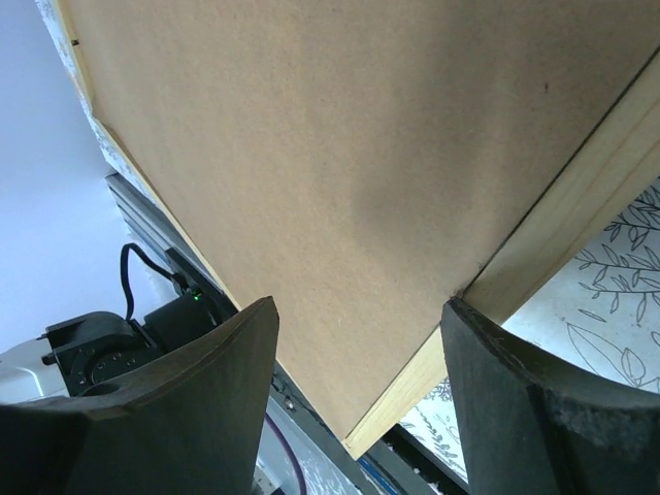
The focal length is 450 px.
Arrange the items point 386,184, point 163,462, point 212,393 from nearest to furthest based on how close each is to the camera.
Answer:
1. point 163,462
2. point 212,393
3. point 386,184

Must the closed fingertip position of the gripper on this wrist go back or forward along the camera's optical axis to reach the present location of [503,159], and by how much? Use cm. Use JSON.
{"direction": "back", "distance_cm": 3.6}

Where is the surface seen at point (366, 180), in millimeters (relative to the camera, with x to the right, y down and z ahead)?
(14, -24, 162)

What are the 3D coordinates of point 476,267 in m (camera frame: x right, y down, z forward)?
(0.046, 0.006, 0.137)

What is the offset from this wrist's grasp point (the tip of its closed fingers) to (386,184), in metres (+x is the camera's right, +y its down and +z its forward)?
(0.010, -0.042, 0.005)

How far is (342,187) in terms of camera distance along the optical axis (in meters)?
0.176

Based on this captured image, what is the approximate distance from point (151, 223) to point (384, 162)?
18.06 inches

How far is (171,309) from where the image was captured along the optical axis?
17.60 inches

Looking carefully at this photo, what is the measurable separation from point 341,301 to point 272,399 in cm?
29.3

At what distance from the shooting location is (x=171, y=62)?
0.255 meters

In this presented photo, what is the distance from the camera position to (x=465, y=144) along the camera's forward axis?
0.395 feet

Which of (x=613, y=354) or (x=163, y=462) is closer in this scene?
(x=163, y=462)

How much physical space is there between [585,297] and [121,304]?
0.768m

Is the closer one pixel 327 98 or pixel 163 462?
pixel 163 462

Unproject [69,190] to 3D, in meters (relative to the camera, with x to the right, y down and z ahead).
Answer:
(-0.360, -0.079, 0.642)

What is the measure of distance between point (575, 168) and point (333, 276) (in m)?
0.134

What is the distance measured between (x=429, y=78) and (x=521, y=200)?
0.135ft

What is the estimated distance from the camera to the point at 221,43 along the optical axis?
20.1 cm

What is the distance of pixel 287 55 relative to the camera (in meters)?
0.166

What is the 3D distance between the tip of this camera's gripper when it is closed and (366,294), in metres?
0.051

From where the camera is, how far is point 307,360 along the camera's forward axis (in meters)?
0.298

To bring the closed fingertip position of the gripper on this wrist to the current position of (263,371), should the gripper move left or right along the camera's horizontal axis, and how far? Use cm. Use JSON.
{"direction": "left", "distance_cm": 2.8}

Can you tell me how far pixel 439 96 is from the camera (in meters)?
0.120

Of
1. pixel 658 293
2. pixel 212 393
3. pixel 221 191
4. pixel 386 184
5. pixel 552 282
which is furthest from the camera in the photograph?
pixel 221 191

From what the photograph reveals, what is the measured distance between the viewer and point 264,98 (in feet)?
0.630

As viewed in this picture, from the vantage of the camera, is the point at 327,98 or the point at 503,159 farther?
the point at 327,98

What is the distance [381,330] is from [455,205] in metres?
0.088
